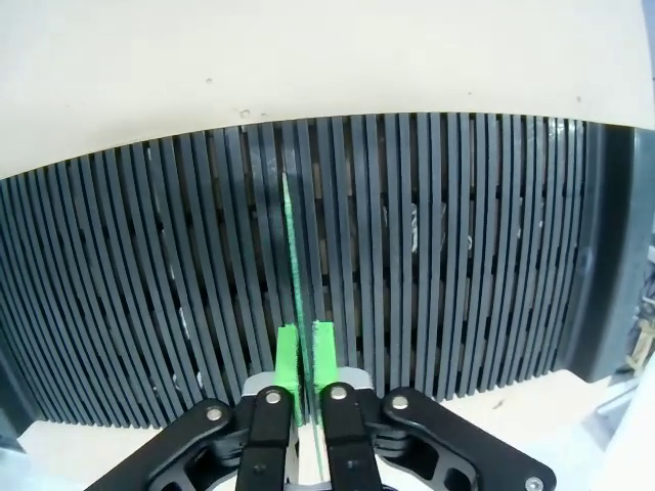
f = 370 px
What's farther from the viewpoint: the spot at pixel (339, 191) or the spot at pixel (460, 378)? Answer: The spot at pixel (460, 378) sits farther back.
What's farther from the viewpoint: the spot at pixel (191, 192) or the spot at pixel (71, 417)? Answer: The spot at pixel (71, 417) sits farther back.
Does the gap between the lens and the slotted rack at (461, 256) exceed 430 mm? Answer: No.
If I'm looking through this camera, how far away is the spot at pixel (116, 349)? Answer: 190 mm from the camera.
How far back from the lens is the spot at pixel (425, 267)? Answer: About 188 mm from the camera.
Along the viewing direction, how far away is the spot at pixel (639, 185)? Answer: Looks like 161 mm.
